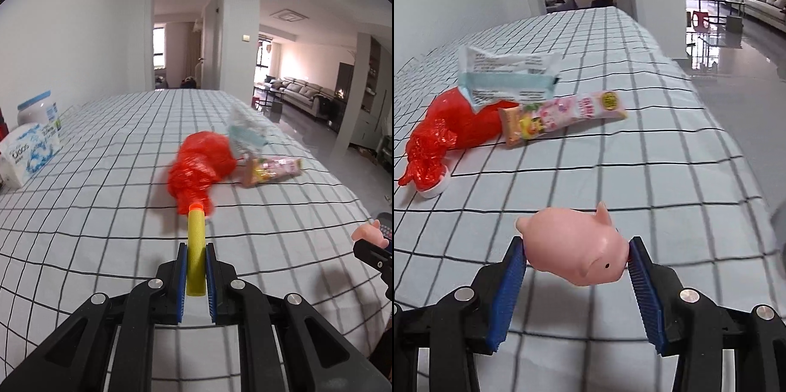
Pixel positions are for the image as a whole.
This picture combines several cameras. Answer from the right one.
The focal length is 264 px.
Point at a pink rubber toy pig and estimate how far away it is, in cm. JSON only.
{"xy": [575, 250], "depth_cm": 10.6}
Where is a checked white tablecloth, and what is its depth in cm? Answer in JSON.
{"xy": [618, 167], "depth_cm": 22.3}
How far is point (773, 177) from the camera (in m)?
1.075
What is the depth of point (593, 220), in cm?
11.5
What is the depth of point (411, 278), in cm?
17.3
